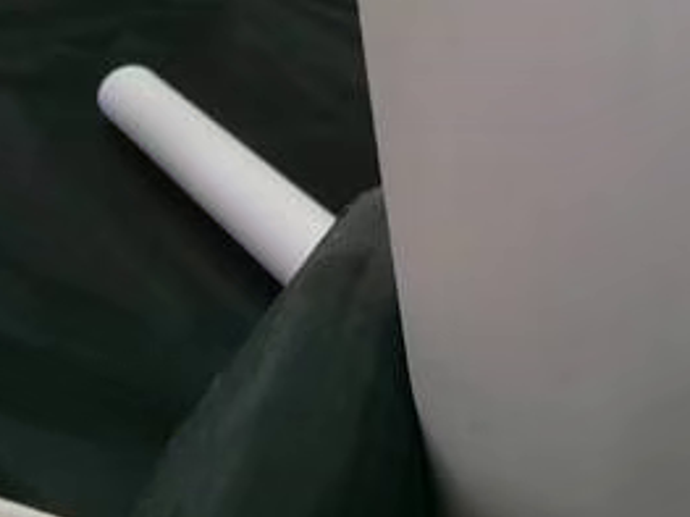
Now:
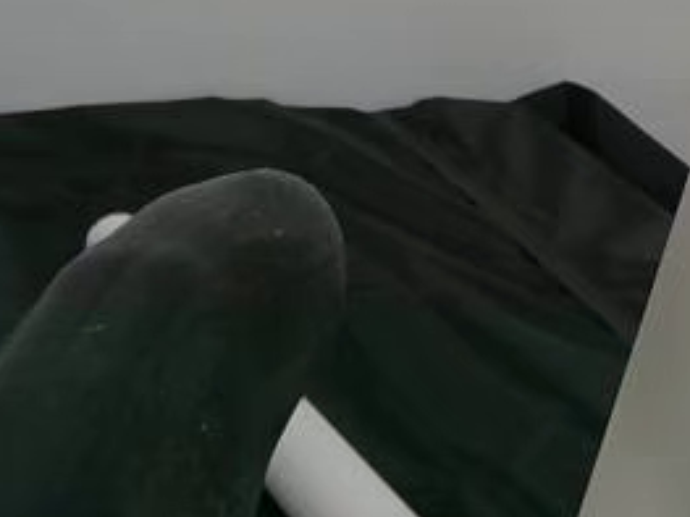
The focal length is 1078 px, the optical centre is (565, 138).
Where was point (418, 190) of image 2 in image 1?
out of view
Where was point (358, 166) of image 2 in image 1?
out of view
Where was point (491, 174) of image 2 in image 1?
out of view
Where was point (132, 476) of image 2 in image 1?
on the gripper
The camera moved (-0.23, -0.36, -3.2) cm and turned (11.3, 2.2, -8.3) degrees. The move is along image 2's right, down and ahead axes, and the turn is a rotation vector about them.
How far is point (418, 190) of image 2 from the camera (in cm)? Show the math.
Match in image 1: out of view, so can't triangulate
Estimated depth ≈ 59.2 cm
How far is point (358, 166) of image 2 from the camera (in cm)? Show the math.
Match in image 1: out of view, so can't triangulate
Estimated depth ≈ 59.6 cm
